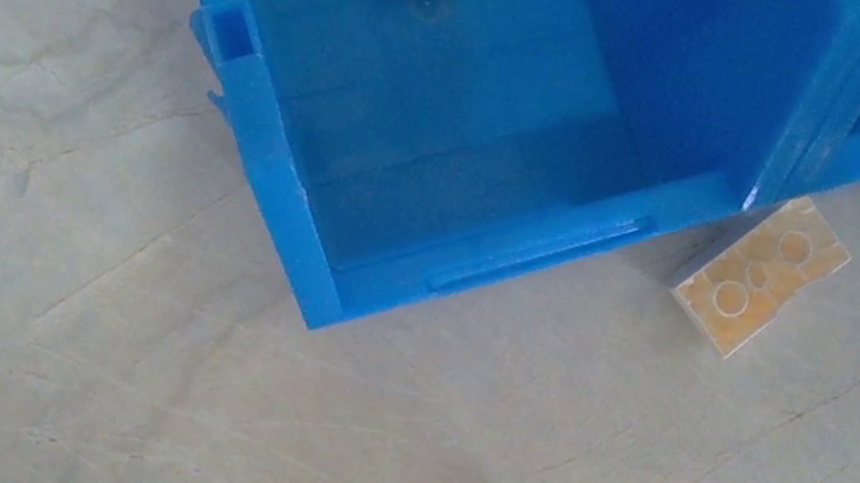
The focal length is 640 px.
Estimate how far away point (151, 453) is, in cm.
24.2
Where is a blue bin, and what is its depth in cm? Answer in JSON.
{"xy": [643, 73], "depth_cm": 23.2}
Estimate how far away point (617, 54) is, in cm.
24.5
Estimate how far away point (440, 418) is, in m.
0.248
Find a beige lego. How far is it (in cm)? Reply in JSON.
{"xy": [734, 295], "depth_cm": 23.4}
